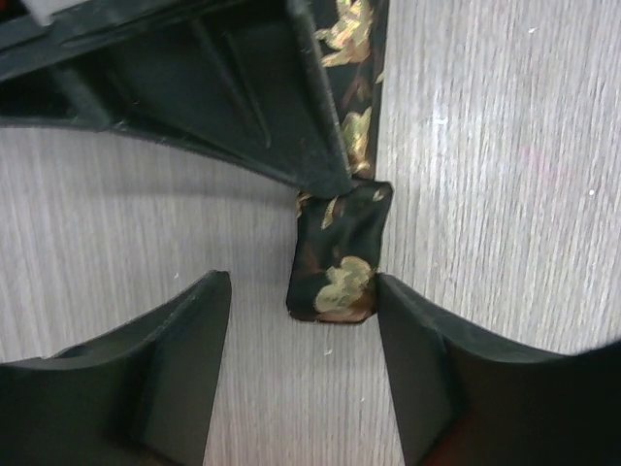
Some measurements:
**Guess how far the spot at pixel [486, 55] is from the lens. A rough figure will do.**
16 centimetres

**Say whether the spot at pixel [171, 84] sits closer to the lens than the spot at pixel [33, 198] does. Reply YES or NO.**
YES

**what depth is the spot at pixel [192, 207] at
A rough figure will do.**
18 centimetres

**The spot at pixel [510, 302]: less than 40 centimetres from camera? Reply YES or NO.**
YES

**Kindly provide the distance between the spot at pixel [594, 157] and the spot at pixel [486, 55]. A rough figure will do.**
7 centimetres

